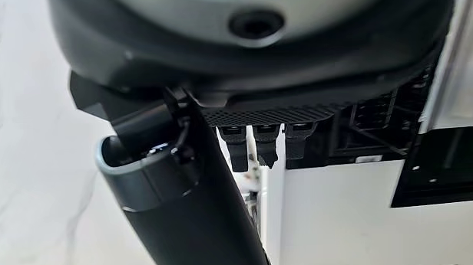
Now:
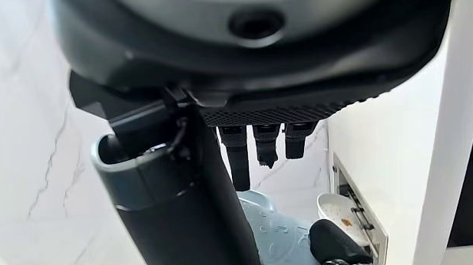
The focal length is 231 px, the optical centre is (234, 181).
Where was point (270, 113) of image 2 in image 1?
on the gripper
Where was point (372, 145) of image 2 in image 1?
hidden
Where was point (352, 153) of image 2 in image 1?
hidden
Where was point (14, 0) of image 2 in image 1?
out of view
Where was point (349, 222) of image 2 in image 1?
hidden
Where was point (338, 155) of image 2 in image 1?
hidden
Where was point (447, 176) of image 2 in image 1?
hidden
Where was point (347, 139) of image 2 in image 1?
hidden
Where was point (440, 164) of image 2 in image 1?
hidden
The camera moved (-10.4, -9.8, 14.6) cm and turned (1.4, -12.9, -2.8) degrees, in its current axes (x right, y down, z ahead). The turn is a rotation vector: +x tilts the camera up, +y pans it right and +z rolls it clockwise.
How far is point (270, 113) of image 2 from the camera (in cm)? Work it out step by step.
Same point in image 1: it moves with the camera, so can't triangulate
Depth: about 7.8 cm
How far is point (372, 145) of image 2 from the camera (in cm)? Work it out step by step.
Same point in image 1: hidden, so can't triangulate
Depth: about 41.9 cm
